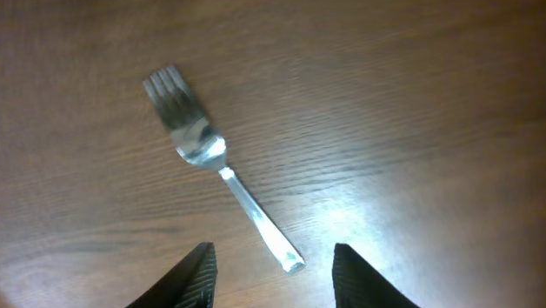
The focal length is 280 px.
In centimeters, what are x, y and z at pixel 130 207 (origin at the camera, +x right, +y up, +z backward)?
(-10.1, -3.8, -19.9)

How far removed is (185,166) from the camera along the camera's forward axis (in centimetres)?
19.3

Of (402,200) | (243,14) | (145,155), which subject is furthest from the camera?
(402,200)

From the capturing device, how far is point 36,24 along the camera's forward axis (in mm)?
151

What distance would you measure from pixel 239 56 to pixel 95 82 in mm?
87

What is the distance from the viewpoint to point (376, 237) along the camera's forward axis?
242 millimetres

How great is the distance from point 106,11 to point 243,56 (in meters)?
0.079

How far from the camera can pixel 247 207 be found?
21.2 cm

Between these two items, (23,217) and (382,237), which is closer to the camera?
(23,217)

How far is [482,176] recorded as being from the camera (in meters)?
0.235

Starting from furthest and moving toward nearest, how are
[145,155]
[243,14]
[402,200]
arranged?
[402,200] → [145,155] → [243,14]

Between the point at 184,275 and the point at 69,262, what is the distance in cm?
19.6

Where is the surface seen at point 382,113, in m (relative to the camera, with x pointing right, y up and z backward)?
(0.078, 0.029, -0.200)

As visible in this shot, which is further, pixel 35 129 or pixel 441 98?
pixel 441 98

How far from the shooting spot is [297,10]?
168 millimetres

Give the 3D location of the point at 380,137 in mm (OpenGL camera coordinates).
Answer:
(79, 12, -207)

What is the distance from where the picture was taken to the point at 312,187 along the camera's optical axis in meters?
0.214

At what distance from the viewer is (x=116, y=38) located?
15.9cm

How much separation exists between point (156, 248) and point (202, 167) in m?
0.077

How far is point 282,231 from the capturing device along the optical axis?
0.226 metres

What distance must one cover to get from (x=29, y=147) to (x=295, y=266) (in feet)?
0.687

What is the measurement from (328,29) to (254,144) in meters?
0.088

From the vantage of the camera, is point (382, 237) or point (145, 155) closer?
point (145, 155)
